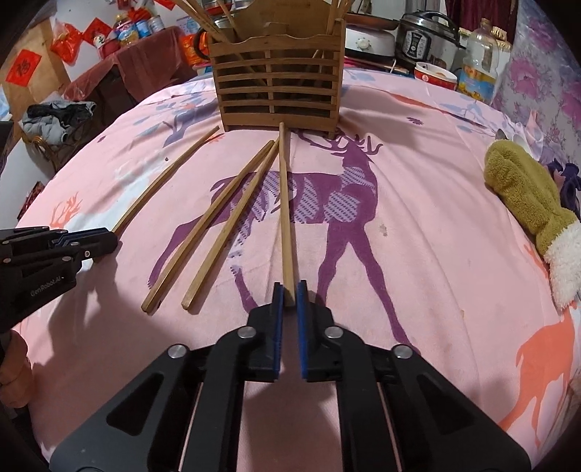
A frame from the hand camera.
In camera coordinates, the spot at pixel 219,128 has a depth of twenty-six centimetres.
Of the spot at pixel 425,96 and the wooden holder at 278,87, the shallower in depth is the wooden holder at 278,87.
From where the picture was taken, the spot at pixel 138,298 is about twelve centimetres away.
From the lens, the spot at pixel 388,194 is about sixteen centimetres away.
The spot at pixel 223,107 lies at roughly twenty-three centimetres from the camera.
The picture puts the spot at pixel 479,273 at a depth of twelve centimetres.
